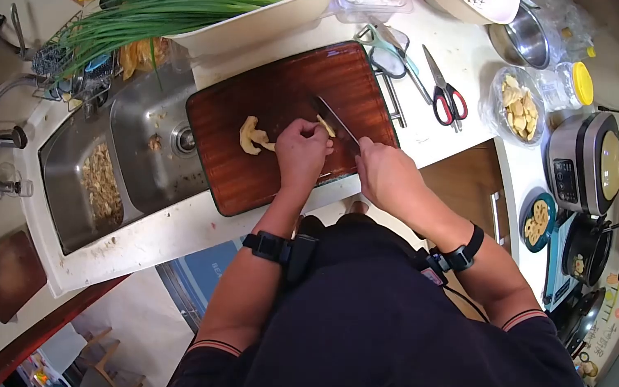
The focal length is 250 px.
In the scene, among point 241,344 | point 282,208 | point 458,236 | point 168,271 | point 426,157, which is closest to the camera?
point 241,344

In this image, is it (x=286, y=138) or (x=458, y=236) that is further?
(x=286, y=138)

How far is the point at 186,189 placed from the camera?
65.5 cm

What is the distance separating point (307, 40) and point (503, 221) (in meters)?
0.729

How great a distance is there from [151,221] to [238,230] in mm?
212

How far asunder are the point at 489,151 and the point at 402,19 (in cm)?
42.4

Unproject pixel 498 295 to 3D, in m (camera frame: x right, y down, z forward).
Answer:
(0.257, 0.146, 0.256)

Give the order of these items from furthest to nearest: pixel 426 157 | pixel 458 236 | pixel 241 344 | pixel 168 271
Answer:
pixel 168 271, pixel 426 157, pixel 458 236, pixel 241 344

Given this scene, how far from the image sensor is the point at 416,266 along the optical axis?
32.8cm

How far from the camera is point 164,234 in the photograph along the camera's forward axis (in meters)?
0.493

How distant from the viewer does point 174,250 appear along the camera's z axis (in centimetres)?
50.2

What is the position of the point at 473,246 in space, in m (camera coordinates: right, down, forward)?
(0.219, 0.075, 0.285)

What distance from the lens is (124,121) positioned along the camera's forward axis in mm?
523

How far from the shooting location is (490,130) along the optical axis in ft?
1.513

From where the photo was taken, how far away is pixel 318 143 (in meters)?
0.386

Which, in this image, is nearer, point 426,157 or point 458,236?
point 458,236

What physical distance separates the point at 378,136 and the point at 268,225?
26.1 cm

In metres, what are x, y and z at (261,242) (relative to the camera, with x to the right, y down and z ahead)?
(-0.066, 0.067, 0.340)

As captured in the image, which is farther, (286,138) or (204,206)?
(204,206)

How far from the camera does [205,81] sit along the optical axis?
1.492 ft

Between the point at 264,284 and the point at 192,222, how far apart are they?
26.1 centimetres

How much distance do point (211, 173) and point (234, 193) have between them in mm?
59

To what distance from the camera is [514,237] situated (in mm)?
534
